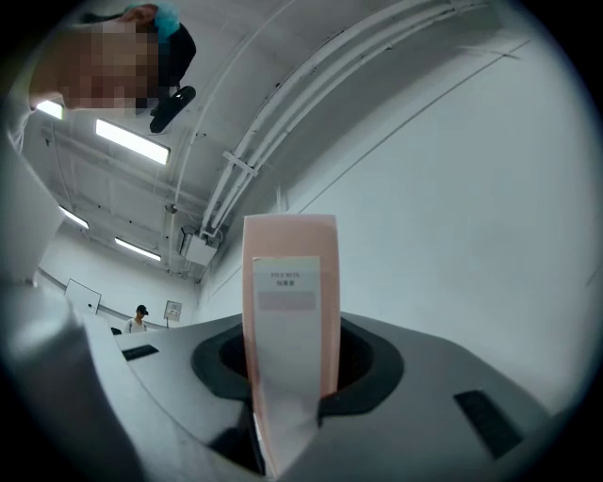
Which one's nearer, the spot at pixel (x=309, y=235) or the spot at pixel (x=189, y=287)? The spot at pixel (x=309, y=235)
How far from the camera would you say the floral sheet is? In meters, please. Not visible
At which pixel can you see a white label, and how far away, in meters? (x=282, y=292), 0.068 m
Camera distance of the spot at pixel (x=391, y=265)? In meters, please. 0.476 m
